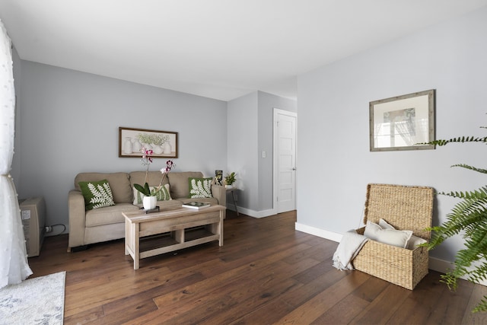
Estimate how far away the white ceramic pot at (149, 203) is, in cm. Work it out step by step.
Opposite edges: (149, 196), (149, 210)
Physical size ≈ 15.6 cm
Size in pixels = 210 - 196 = 14 px
Focal length ≈ 240 px
Distance = focal length × physical size / size in pixels = 240 × 15.6 / 14 = 267.4 cm
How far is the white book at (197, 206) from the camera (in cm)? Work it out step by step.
Opposite edges: (181, 205), (210, 205)
Physical size ≈ 35.6 cm
Size in pixels = 210 - 181 = 29 px
Distance = focal length × physical size / size in pixels = 240 × 35.6 / 29 = 294.6 cm
